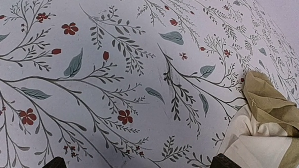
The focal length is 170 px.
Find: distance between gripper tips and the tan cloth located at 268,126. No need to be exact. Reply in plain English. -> The gap from the gripper tips to the tan cloth located at 268,126 is around 21 centimetres.
